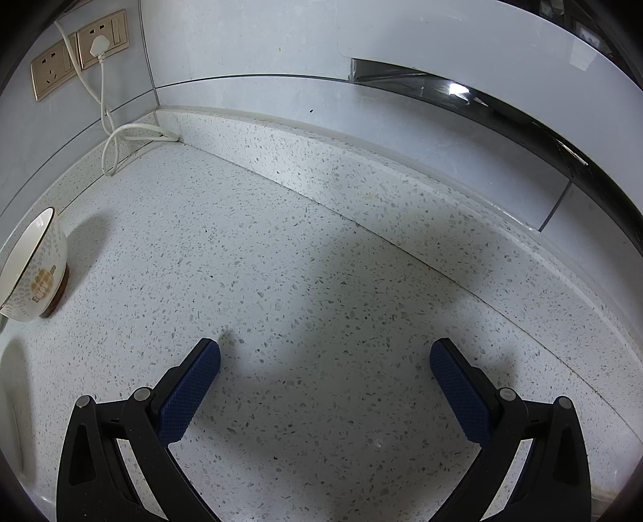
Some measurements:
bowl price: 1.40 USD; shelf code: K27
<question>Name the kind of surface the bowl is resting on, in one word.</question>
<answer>Countertop</answer>
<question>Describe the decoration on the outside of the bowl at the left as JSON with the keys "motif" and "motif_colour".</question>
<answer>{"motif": "flower", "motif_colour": "golden tan"}</answer>
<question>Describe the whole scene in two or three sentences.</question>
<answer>A wide-angle view looks down on a mostly empty, pale speckled countertop, with two dark gripper fingers with blue pads reaching in from the bottom. A decorated bowl sits at the left edge, and a white cable runs from a wall socket down to the back corner. Glossy white tiles with a dark reflective strip line the wall behind.</answer>
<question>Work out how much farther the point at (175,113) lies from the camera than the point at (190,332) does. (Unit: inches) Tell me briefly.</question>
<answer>Estimated 4.6 inches.</answer>
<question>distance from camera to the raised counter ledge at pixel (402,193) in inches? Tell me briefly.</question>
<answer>The raised counter ledge at pixel (402,193) sits about 4.5 inches away.</answer>
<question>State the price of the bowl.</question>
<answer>The bowl costs 1.40 USD.</answer>
